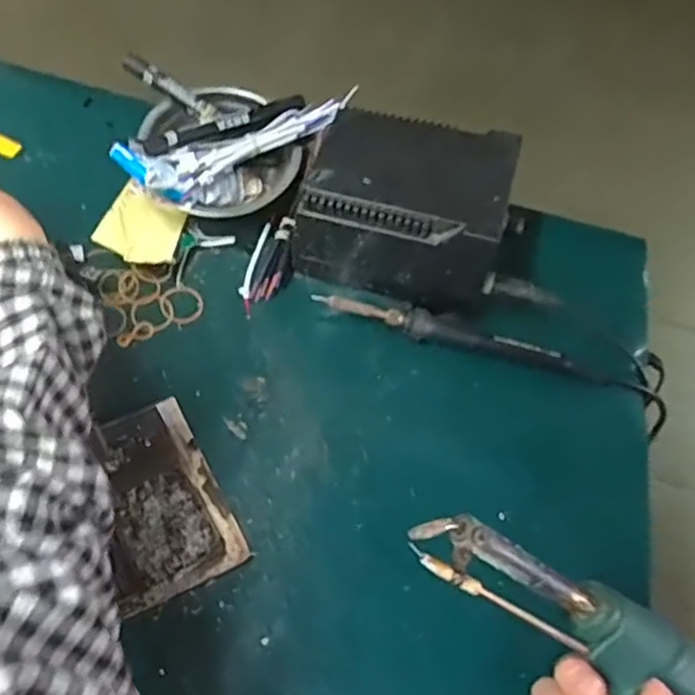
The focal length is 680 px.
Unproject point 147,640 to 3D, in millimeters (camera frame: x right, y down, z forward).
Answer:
(-114, 165, 371)

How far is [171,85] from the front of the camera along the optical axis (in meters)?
0.529

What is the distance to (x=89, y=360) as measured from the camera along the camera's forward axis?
0.324 m

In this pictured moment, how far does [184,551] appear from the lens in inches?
15.39

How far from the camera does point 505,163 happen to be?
0.493 metres

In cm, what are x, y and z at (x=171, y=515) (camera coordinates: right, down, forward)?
(-10.7, 10.1, 39.9)

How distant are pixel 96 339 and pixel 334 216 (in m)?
0.208

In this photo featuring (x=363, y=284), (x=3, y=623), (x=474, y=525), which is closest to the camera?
(x=3, y=623)

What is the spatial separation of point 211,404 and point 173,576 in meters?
0.119

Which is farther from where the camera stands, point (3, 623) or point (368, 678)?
point (368, 678)

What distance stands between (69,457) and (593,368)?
38.4 centimetres

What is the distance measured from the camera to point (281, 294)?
0.518 m

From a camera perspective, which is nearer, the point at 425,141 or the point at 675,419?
the point at 425,141

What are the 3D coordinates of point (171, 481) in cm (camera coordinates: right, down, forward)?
(-11.2, 8.4, 41.6)

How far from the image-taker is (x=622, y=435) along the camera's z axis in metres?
0.512

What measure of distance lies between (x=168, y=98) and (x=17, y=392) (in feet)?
1.177

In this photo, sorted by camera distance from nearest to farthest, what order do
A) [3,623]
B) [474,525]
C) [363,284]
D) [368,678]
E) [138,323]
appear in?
[3,623]
[474,525]
[368,678]
[138,323]
[363,284]

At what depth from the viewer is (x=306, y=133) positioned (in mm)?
535

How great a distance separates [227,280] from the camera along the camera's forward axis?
0.516 m

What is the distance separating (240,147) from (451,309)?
201 mm

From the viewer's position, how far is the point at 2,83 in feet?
1.920

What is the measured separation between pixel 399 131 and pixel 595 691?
1.224 ft

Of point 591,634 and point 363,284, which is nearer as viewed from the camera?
point 591,634
